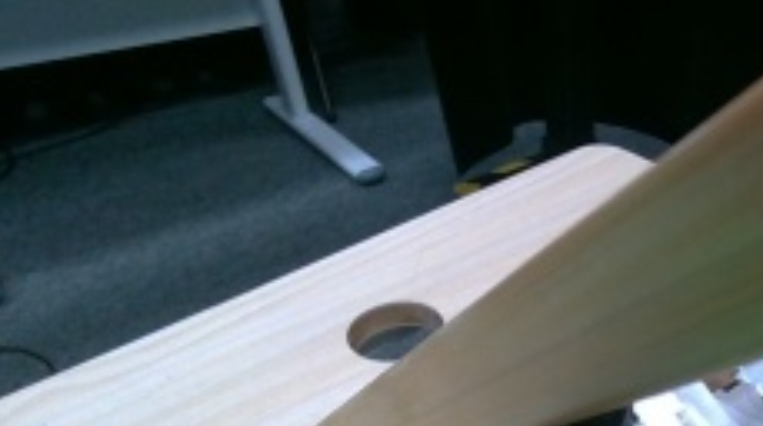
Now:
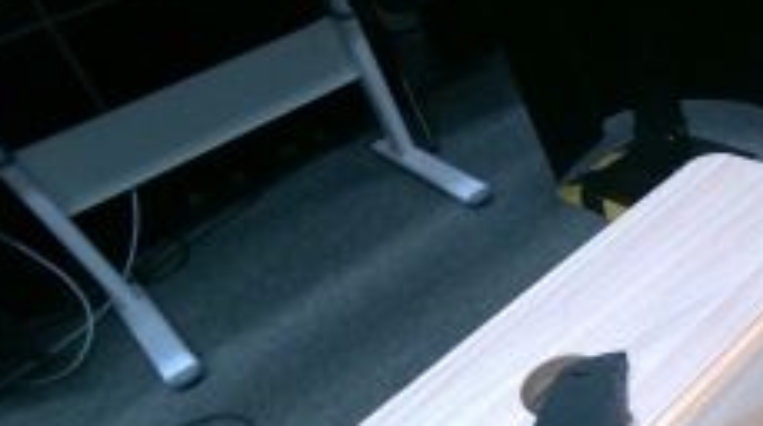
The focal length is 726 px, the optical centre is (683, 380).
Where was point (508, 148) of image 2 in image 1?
[411, 134]
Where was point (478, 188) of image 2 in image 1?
[370, 165]
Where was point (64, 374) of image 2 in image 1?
out of view
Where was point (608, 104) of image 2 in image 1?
[522, 109]
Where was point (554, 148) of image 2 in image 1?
[459, 140]
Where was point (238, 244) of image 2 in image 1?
[79, 169]
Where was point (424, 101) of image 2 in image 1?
[331, 69]
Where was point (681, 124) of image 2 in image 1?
hidden
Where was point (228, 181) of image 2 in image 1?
[82, 100]
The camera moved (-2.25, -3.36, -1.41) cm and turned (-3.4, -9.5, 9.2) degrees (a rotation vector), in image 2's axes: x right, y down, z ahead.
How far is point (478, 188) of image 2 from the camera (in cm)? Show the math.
Same point in image 1: (370, 165)
Lens distortion: small
Corrected for the turn = (370, 165) rotated by (3.4, 9.5, -9.2) degrees = (468, 173)
Parallax in y = 173 - 188 = -15 px
Pixels from centre = 173 - 380 = -207 px
Depth = (focal length * move down - pixels from centre * move ahead) / parallax = (726 * (-3.36) - (-207) * (-1.41)) / (-15) = (-2439.36 - 291.87) / (-15) = -2731.23 / (-15) = 182.1 cm
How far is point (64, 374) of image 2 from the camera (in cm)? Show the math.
Same point in image 1: out of view, so can't triangulate
Depth: about 161.1 cm
